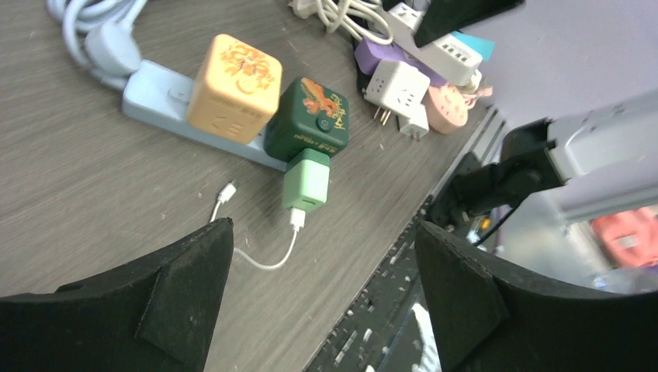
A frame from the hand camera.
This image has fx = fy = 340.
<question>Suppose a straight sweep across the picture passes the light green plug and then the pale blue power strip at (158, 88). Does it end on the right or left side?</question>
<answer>left</answer>
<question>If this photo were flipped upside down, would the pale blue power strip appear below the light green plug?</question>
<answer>yes</answer>
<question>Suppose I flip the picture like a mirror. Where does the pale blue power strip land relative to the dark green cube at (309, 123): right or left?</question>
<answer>right</answer>
